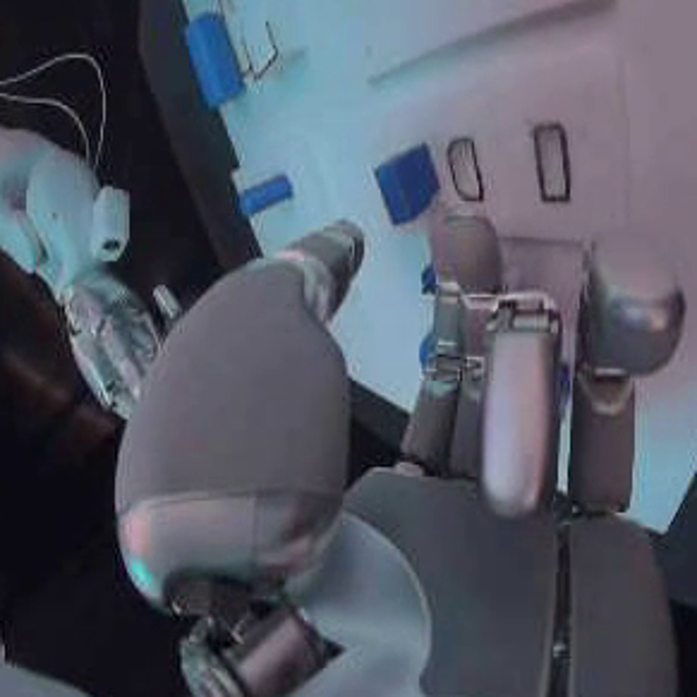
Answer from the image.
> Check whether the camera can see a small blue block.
Yes
